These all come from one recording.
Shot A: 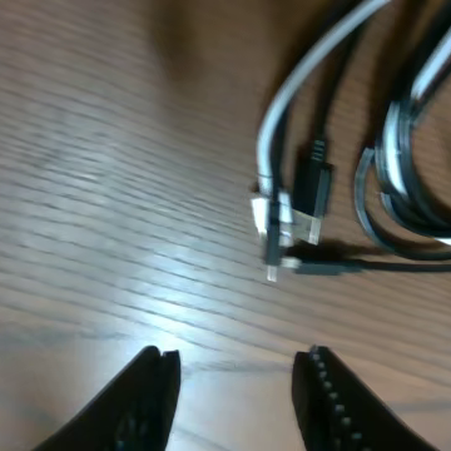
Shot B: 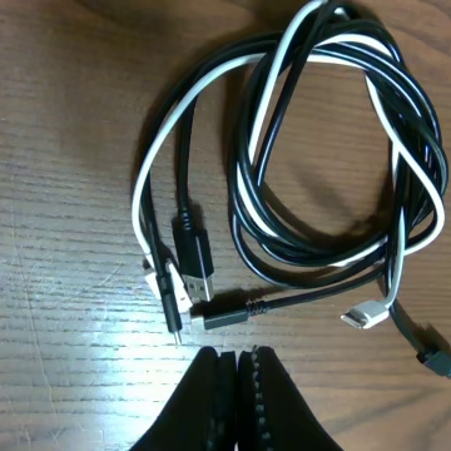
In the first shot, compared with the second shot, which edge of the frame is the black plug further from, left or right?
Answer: Left
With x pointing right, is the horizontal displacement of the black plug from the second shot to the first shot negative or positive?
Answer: Positive
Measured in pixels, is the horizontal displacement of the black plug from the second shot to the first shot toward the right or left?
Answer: Right
